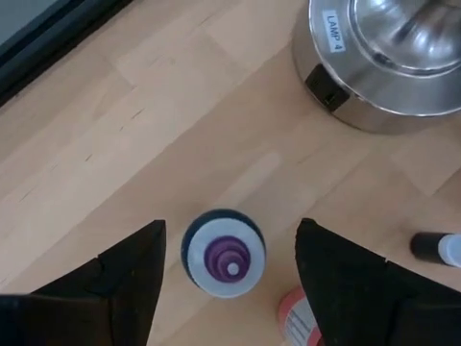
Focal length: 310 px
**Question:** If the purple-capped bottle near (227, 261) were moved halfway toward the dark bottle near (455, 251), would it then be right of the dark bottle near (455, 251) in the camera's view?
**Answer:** No

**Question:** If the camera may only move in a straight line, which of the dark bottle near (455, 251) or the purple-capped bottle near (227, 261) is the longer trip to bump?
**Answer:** The dark bottle

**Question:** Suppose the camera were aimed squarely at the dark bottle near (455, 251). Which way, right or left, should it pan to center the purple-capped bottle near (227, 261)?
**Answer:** Left

